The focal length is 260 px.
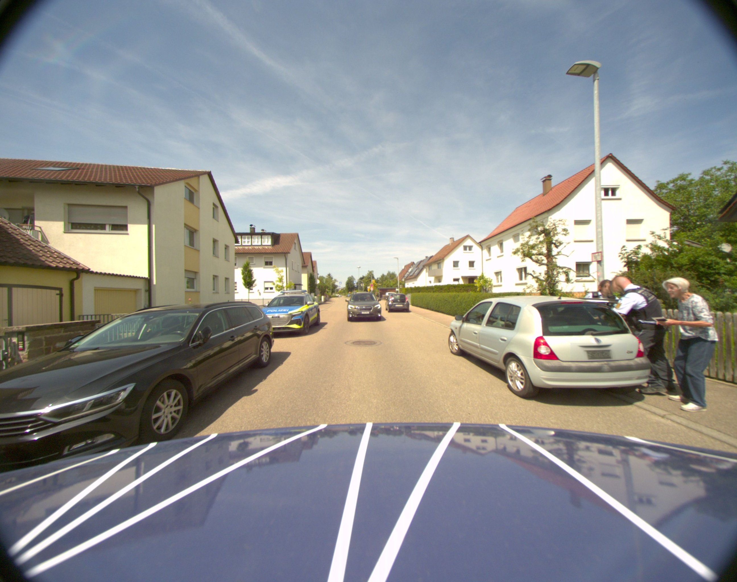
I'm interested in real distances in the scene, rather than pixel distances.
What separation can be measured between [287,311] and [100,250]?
986cm

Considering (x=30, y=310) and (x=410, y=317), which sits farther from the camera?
(x=410, y=317)

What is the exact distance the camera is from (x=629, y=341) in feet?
11.5

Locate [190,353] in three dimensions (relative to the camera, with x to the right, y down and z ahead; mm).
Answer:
(-2321, 771, 3343)

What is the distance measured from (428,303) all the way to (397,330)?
33.1 feet

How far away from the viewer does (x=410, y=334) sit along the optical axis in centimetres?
982

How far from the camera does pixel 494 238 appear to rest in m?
25.9

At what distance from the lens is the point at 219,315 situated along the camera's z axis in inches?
177

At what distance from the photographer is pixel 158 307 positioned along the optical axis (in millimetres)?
12526

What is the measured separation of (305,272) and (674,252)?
42.9 meters

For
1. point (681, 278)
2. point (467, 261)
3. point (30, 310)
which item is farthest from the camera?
point (467, 261)

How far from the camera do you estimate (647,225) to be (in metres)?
18.3

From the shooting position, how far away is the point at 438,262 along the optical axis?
141ft

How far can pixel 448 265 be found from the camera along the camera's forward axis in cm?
4067

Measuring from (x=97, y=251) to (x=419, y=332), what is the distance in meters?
14.9

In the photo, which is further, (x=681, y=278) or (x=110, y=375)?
(x=681, y=278)

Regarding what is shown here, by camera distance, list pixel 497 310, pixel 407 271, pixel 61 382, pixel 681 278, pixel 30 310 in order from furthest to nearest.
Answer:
pixel 407 271
pixel 681 278
pixel 30 310
pixel 497 310
pixel 61 382

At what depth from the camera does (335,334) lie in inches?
413

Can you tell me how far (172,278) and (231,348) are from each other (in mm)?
12670

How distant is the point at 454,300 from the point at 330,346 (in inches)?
352

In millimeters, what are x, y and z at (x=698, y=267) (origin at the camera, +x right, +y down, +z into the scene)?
(12345, -987, 9733)

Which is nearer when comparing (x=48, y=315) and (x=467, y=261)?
(x=48, y=315)

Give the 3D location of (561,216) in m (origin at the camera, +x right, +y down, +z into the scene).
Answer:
(13.49, -5.47, 18.22)
